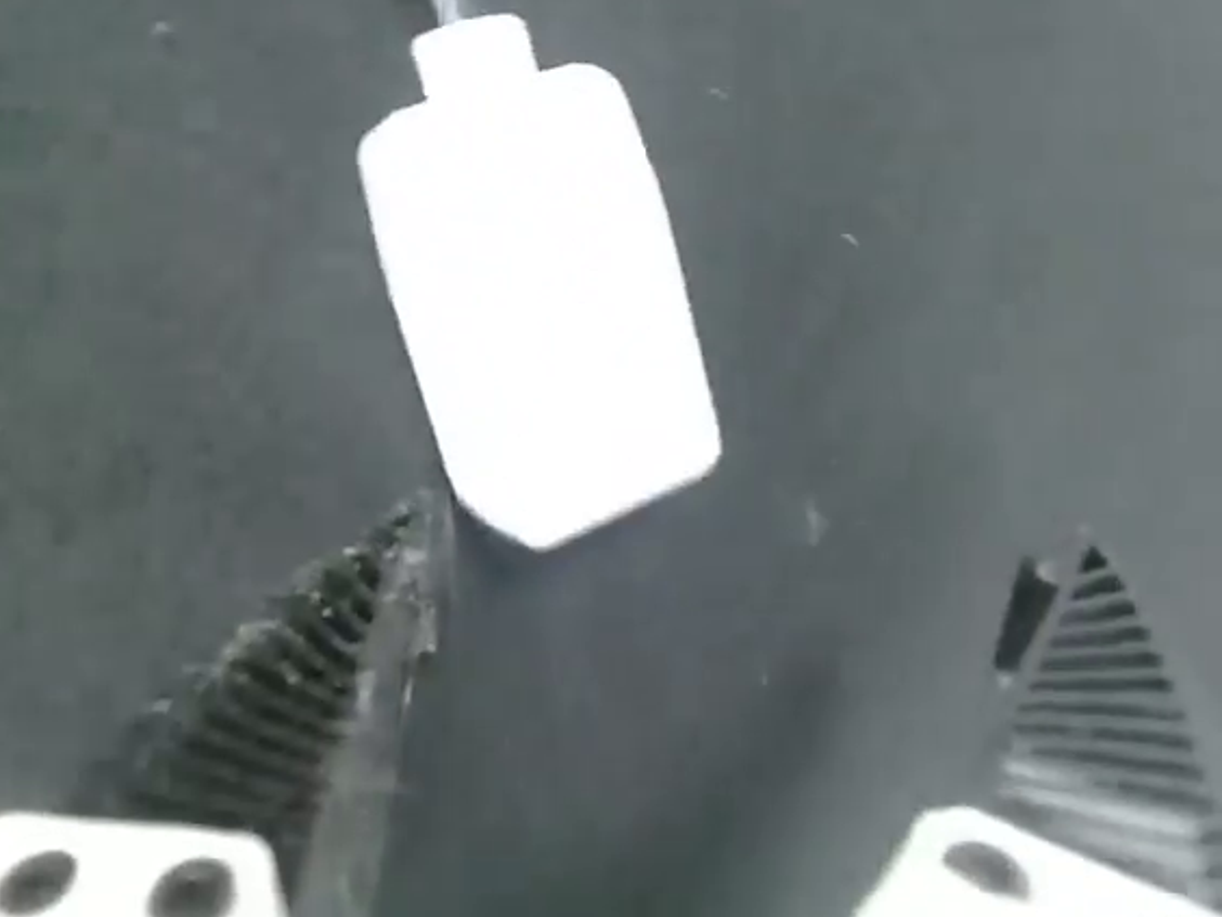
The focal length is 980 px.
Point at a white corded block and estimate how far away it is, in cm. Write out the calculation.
Pixel: (538, 298)
Edges: (376, 245), (650, 164)
Size in the image = √((650 - 376)² + (245 - 164)²) = 286 px
True size ≈ 3.8 cm
Distance from the camera = focal length × true size / size in the image = 980 × 3.8 / 286 = 13.0 cm
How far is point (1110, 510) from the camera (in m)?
0.196
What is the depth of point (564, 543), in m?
0.138
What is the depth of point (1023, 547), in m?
0.185
